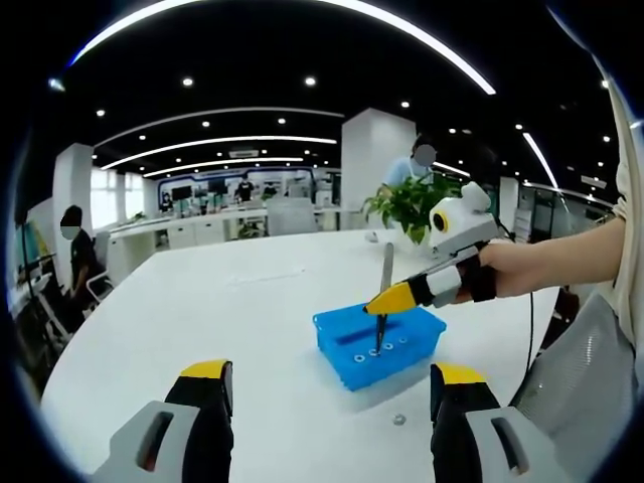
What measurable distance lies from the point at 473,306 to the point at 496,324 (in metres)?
0.084

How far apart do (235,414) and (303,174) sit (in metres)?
5.274

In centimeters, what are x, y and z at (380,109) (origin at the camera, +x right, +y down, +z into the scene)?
(76.1, -248.6, 275.5)

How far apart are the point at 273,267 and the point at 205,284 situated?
0.736ft

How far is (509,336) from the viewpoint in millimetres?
289

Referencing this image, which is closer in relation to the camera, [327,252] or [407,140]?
[327,252]

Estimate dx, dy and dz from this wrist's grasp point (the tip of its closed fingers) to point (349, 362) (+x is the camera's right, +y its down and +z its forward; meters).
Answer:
(0.014, 0.053, 0.102)

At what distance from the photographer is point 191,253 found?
2.720 ft

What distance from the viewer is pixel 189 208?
439.5cm

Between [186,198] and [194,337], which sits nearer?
[194,337]

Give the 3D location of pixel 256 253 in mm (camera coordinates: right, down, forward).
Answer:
(-319, -36, 829)

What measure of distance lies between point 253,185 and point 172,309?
5.052 meters

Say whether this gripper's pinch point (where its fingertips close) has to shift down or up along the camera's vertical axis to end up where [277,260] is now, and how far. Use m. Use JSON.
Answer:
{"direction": "up", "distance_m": 0.064}

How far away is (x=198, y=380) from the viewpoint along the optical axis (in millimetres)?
71

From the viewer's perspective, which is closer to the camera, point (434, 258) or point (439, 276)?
point (439, 276)

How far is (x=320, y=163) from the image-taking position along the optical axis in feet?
16.017

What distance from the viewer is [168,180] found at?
4.230 meters

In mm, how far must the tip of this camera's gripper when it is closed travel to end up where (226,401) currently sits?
68

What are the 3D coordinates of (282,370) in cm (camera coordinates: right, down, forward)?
(-7.1, 15.0, 26.0)

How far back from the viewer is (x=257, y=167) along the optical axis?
15.281 ft

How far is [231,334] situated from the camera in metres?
0.327

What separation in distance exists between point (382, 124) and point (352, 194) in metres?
1.337

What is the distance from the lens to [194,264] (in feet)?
2.222

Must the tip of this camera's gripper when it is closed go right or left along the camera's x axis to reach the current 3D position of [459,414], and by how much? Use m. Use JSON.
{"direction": "right", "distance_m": 0.040}

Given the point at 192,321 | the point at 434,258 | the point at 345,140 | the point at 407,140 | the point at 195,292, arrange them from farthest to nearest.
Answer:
the point at 345,140
the point at 407,140
the point at 434,258
the point at 195,292
the point at 192,321

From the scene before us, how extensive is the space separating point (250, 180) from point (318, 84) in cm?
308.0

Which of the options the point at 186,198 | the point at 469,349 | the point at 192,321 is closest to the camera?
the point at 469,349
